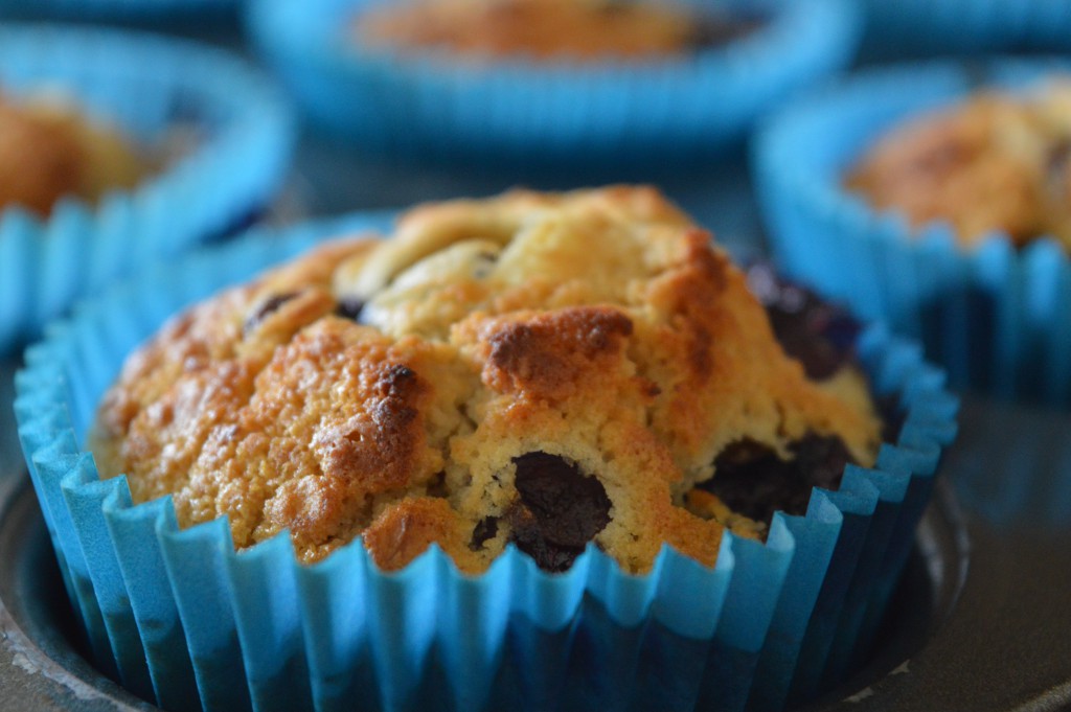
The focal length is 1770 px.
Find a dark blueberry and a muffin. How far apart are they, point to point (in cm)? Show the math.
Dark blueberry: at (776, 476), depth ≈ 14.0 cm
Muffin: at (484, 391), depth ≈ 13.6 cm
Offset in the image plane ≈ 2.4 cm
Depth offset = 14.0 - 13.6 = 0.4 cm
Straight-line distance = sqrt(offset in the image plane^2 + depth offset^2) = sqrt(2.4^2 + 0.4^2) = 2.4 cm
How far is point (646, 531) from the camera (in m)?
0.131
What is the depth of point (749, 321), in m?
0.148
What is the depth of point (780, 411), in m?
0.144
